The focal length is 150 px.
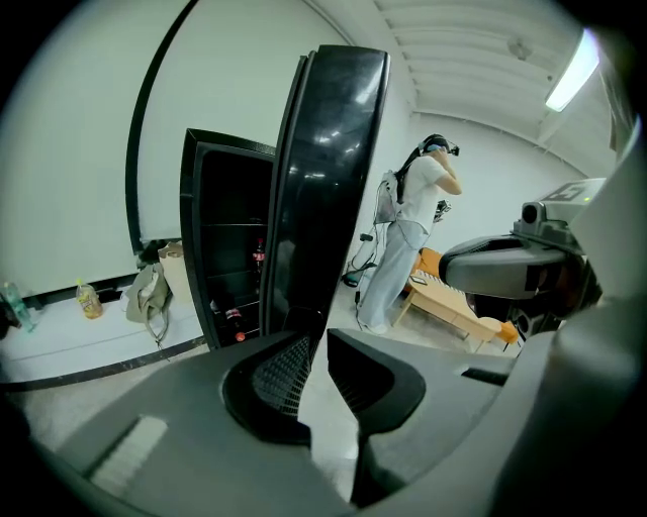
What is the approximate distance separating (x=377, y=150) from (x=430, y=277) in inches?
58.18

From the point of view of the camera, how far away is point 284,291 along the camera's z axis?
4.05 inches

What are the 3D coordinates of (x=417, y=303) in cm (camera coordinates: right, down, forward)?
(82.1, 41.7, 116.1)

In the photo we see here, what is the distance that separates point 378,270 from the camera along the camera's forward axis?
3.960 ft

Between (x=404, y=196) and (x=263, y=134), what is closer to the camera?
(x=263, y=134)

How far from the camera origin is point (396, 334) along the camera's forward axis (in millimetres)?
1272

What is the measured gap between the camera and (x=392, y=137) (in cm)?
149.6

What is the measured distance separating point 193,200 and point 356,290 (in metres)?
1.839

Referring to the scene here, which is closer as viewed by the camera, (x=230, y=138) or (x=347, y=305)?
(x=230, y=138)

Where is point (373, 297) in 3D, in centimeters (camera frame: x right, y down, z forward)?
(43.6, 35.6, 122.6)

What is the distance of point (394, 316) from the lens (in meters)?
1.474

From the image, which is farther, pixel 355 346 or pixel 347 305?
pixel 347 305

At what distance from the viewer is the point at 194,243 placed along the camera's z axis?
0.233 metres

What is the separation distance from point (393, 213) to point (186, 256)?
1157 millimetres

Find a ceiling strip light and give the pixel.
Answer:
(570, 72)

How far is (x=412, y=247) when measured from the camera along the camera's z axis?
0.991m

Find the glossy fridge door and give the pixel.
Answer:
(329, 171)

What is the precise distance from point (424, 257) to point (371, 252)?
1211mm

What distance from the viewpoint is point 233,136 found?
0.206 metres
